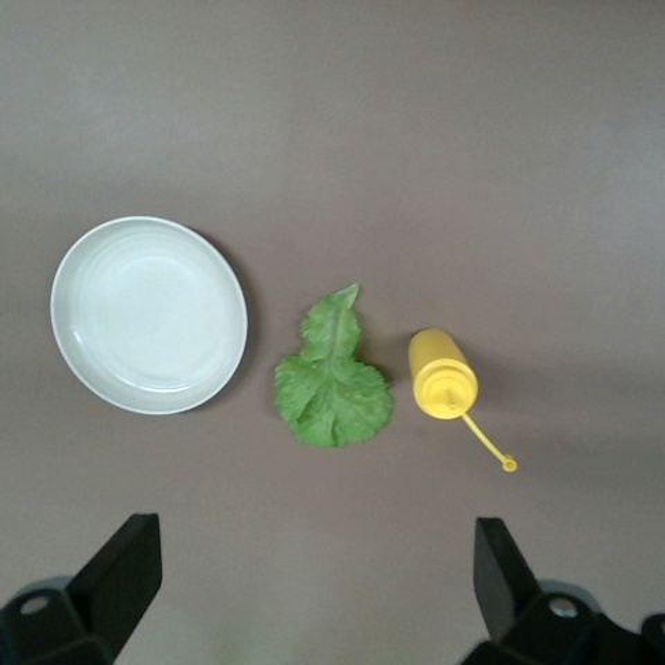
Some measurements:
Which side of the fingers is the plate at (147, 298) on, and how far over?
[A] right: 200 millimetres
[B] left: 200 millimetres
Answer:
B
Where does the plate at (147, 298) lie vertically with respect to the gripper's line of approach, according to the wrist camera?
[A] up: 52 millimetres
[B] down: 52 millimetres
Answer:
A
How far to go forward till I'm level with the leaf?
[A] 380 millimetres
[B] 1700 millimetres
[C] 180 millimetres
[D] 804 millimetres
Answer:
A
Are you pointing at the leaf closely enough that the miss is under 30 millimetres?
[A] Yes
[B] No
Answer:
B
